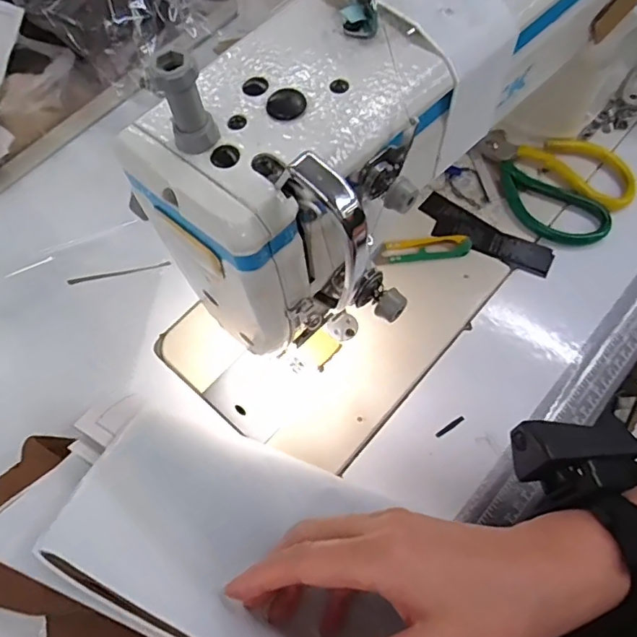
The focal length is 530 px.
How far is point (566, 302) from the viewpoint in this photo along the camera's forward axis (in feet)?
1.383

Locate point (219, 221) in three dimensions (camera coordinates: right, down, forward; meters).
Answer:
(-0.038, -0.037, 0.199)

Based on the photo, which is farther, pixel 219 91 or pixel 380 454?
pixel 380 454

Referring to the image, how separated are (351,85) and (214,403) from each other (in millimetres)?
259

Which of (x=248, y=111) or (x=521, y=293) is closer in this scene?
(x=248, y=111)

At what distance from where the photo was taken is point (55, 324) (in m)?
0.458

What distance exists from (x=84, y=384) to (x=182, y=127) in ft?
0.976

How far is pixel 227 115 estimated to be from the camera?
219 millimetres

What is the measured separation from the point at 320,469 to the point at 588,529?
0.540 feet

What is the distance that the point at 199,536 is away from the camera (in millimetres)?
303

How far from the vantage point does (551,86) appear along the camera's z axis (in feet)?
1.416

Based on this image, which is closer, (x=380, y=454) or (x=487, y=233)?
(x=380, y=454)

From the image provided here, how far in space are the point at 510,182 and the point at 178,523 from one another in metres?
0.385

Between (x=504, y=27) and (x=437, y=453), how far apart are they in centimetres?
26.5

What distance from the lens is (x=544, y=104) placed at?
1.495ft

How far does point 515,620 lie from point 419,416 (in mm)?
165

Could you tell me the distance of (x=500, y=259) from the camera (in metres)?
0.441

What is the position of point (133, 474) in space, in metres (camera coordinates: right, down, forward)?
(-0.109, 0.093, 0.312)

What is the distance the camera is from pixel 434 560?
0.246 meters

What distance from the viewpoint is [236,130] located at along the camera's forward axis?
0.708 ft

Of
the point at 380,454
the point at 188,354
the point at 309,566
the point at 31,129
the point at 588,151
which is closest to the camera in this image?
the point at 309,566

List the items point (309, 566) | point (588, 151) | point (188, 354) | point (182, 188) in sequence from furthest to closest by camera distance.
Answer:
point (588, 151) → point (188, 354) → point (309, 566) → point (182, 188)

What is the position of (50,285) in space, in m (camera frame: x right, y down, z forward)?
(-0.240, -0.029, 0.471)
